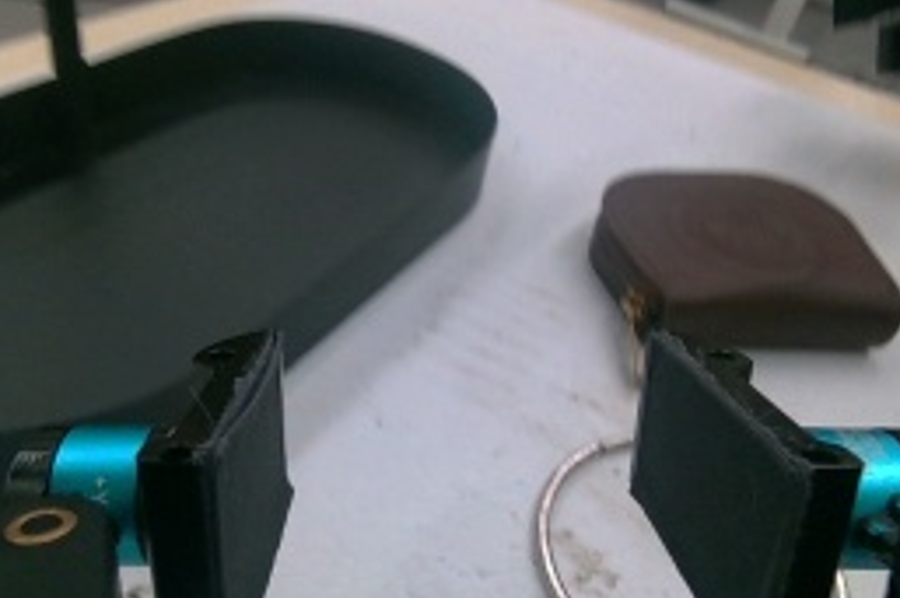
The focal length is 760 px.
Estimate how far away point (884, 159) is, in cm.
42.4
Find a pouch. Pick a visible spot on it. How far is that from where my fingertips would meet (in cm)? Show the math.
Where the fingertips would meet: pixel (460, 431), depth ~ 11.4 cm
Pouch: pixel (751, 260), depth ~ 27.6 cm
Forward = object depth - fingertip depth = 27.6 - 11.4 = 16.2 cm
Right of the fingertips ~ 12.0 cm
Down from the fingertips ~ -5.1 cm
Total distance = sqrt(forward**2 + right**2 + down**2) = sqrt(16.2**2 + 12.0**2 + (-5.1)**2) = 20.8 cm
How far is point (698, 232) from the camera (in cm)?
28.6
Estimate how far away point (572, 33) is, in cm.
49.8
